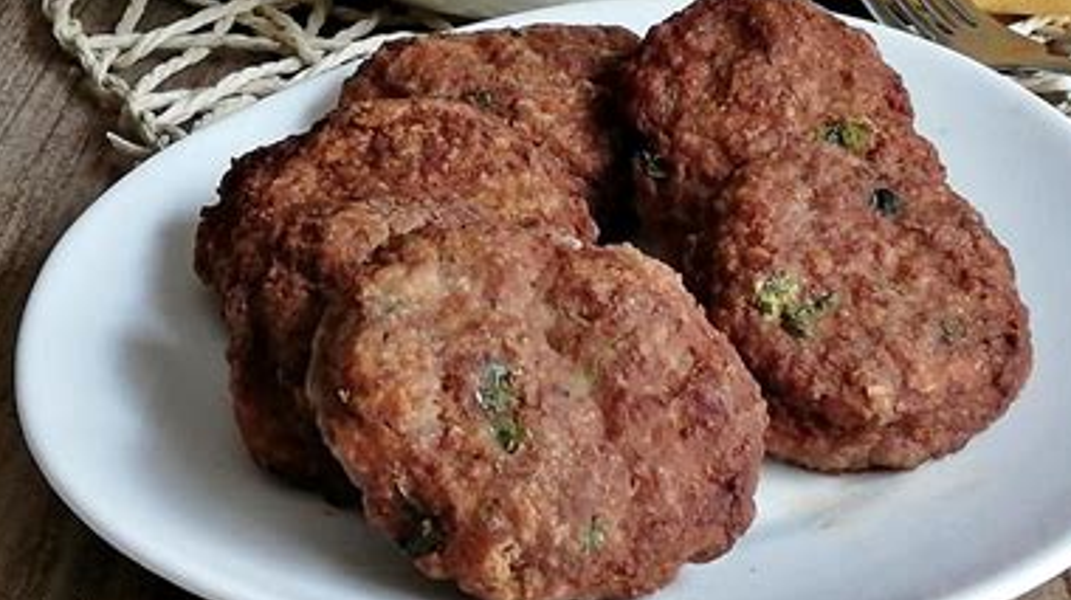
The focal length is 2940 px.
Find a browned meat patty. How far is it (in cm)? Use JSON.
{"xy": [536, 412], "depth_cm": 57.3}
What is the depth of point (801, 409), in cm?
61.1
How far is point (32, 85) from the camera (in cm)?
78.5
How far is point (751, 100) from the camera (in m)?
0.664
